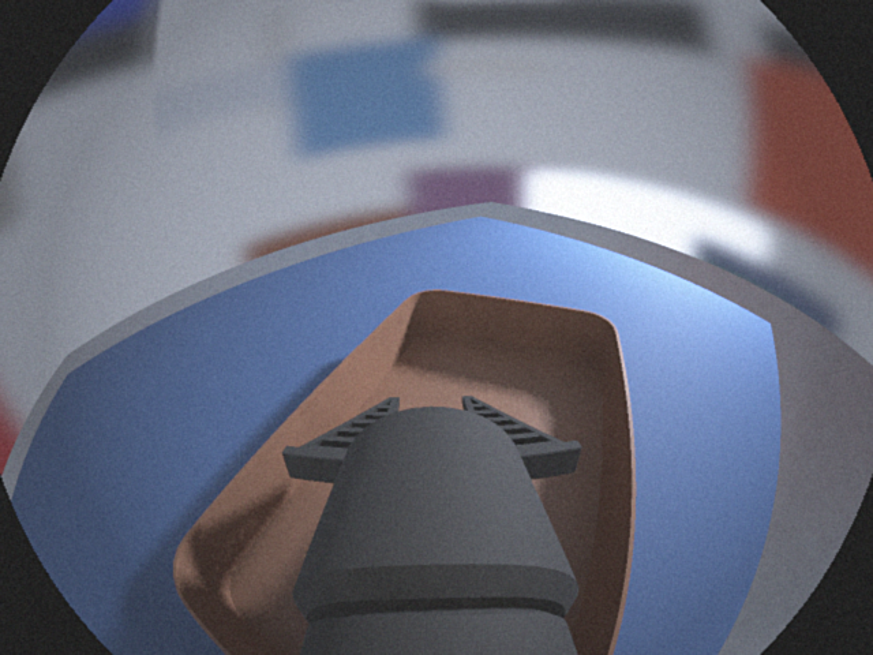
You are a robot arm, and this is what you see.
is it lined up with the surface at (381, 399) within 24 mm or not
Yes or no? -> no
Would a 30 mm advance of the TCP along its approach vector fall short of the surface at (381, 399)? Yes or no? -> yes
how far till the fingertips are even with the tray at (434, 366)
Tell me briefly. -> Approx. 91 mm.
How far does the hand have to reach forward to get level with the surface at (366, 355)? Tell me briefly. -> 58 mm ahead.
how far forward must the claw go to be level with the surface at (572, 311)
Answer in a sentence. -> I'd say 76 mm.
